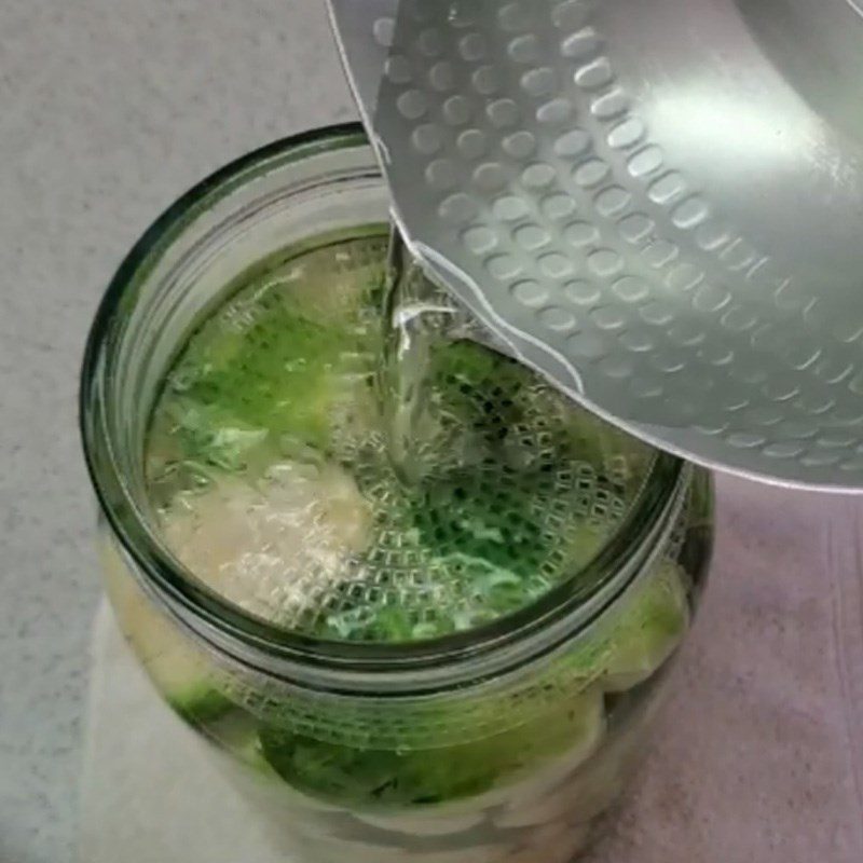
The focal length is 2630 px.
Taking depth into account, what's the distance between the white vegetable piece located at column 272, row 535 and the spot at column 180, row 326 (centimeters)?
4.5
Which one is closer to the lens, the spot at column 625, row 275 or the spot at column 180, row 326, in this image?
spot at column 625, row 275
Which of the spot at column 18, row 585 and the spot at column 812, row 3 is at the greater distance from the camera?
spot at column 18, row 585
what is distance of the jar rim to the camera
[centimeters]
39.9
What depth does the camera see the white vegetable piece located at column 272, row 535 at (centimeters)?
43.7
